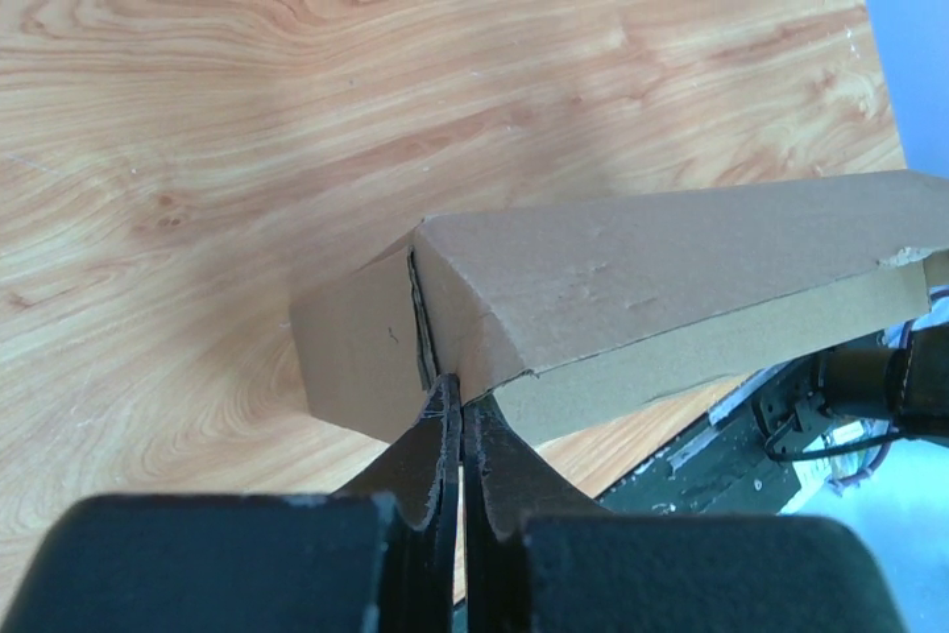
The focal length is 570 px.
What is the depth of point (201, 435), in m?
0.288
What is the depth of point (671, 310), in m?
0.132
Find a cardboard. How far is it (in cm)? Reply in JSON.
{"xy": [599, 303], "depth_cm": 13.1}
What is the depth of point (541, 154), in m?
0.388
